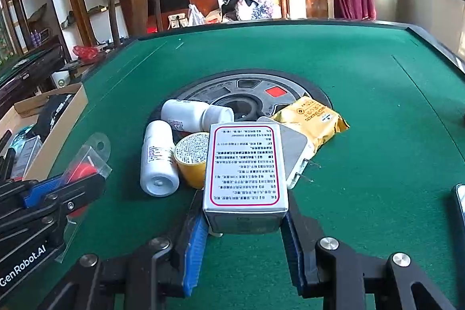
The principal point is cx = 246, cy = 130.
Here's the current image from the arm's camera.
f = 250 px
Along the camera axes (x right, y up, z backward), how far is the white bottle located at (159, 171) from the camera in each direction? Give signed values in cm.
-6.9, -3.1, -19.1
